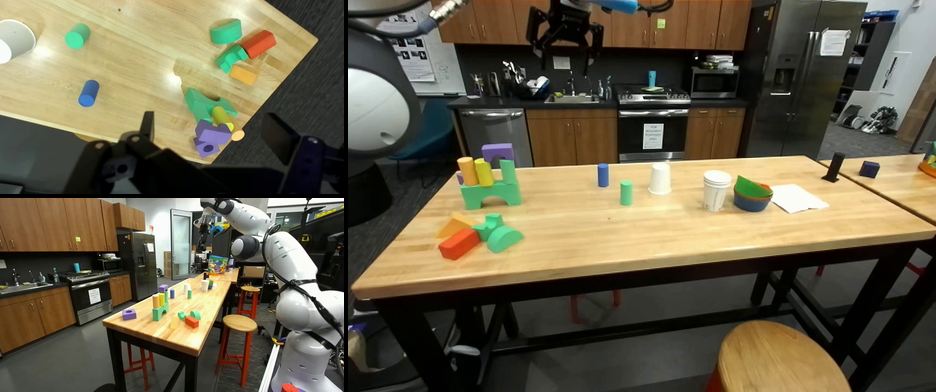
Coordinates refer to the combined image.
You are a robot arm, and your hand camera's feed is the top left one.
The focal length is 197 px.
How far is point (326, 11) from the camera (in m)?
1.64
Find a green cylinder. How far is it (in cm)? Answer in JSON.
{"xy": [77, 36], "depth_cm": 40.8}
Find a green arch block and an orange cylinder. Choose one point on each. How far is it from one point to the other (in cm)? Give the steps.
Green arch block: at (197, 97), depth: about 56.8 cm
Orange cylinder: at (237, 133), depth: about 53.1 cm
Difference in the image plane: about 14.2 cm
Depth difference = 56.8 - 53.1 = 3.7 cm
Straight-line distance = sqrt(difference in the image plane^2 + depth difference^2) = sqrt(14.2^2 + 3.7^2) = 14.7 cm
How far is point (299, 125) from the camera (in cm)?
240.9
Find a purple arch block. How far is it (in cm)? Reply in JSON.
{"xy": [212, 134], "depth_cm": 46.6}
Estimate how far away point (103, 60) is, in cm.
52.0
